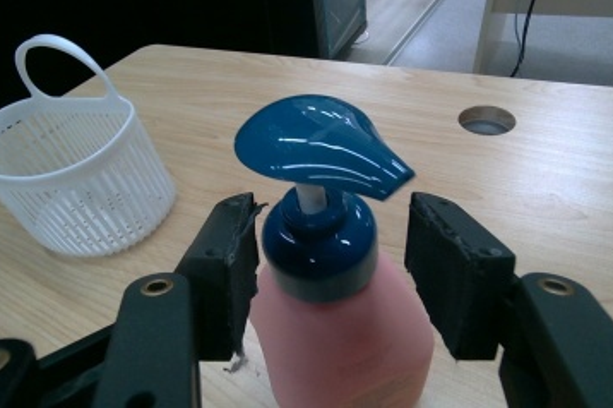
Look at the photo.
Taking the white basket at [59, 153] as the fixed target, in which direction, right or left, must the bottle travel within the frame? Answer in JSON.

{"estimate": "left"}

Can you confirm whether the white basket at [59, 153] is wider than 160 millimetres? Answer in JSON.

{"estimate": false}

Which way, closer to the camera or farther from it, must the bottle be carried to arrive at the white basket at [59, 153]? Answer in JSON.

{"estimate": "farther"}

Quick one: in the image, is the bottle down or up from the white basket at [59, 153]? Answer in JSON.

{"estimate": "down"}

